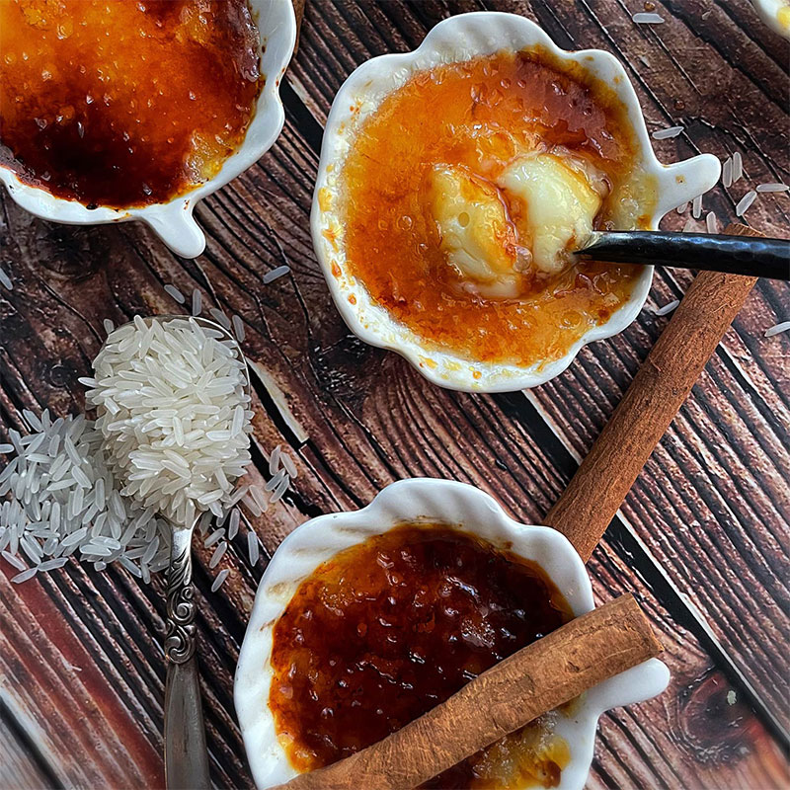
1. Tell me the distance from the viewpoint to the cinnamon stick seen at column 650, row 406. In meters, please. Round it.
Approximately 0.33 meters.
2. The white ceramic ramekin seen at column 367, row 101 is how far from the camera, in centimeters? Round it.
Approximately 31 centimeters.
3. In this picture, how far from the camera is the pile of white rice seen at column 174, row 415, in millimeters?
Approximately 317 millimeters.
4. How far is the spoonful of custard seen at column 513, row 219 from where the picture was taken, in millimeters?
Approximately 308 millimeters.
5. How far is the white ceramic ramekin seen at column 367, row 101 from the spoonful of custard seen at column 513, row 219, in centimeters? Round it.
Approximately 5 centimeters.
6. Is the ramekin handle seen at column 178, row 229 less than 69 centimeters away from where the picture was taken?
Yes.
